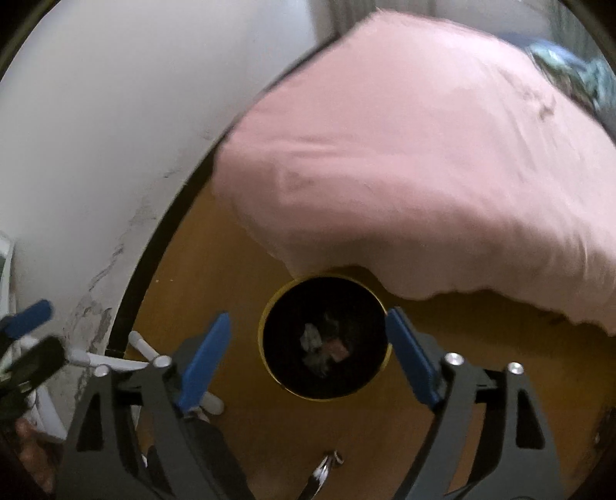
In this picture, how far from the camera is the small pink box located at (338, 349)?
22.5 inches
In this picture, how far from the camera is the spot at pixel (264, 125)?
16.4 inches
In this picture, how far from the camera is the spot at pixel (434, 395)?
2.4 inches
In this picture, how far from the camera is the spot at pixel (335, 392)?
15.6 inches
